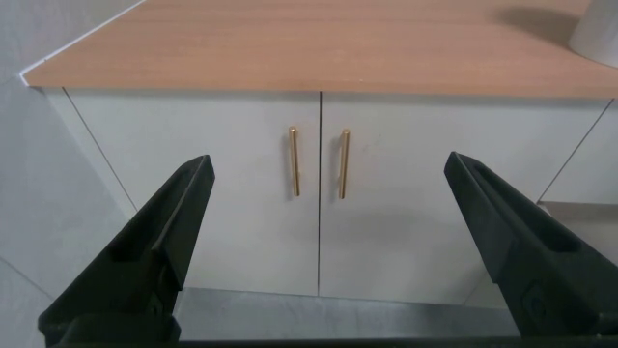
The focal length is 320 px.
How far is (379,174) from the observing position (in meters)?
0.468

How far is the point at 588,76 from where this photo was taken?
0.386 meters

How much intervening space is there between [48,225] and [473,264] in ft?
2.422

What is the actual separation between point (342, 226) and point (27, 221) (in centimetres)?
47.6

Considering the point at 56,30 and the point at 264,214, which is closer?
the point at 56,30

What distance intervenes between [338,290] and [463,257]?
0.272 meters

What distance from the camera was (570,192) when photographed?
0.470m

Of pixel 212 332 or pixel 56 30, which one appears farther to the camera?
pixel 212 332

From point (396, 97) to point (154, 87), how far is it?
29.5 cm

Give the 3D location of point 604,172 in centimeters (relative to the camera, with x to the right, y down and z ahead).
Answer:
(41.8, -0.5, 44.1)

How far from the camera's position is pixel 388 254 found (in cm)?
60.3

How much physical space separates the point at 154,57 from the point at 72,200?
284 mm

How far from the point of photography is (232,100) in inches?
15.88

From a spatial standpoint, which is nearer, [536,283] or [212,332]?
[536,283]

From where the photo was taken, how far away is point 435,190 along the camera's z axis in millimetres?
484

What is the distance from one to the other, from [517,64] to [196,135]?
44.4 cm

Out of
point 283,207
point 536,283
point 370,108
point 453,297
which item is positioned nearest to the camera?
point 536,283

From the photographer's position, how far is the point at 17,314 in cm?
45.5

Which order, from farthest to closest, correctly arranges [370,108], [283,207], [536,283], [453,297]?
[453,297], [283,207], [370,108], [536,283]

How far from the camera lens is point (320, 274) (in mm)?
663

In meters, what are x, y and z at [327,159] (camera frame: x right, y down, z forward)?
(0.029, -0.025, 0.455)

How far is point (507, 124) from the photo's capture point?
396 millimetres

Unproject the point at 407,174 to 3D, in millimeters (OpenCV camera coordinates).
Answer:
(146, -3, 465)
